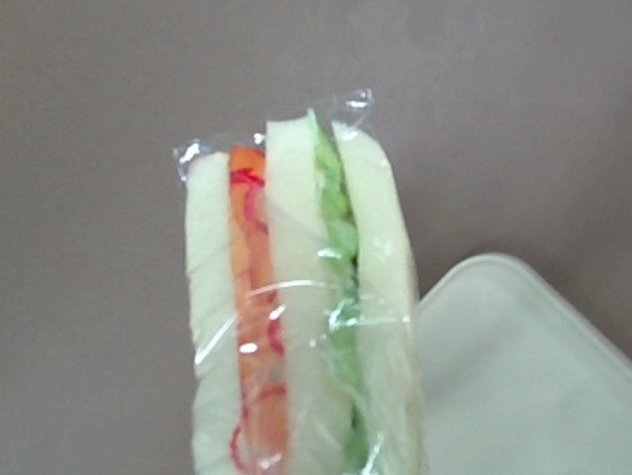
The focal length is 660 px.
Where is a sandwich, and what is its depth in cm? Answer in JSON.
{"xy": [308, 446], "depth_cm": 11.6}
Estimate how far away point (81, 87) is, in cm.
40.2
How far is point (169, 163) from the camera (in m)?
0.405
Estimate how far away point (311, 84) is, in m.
0.396
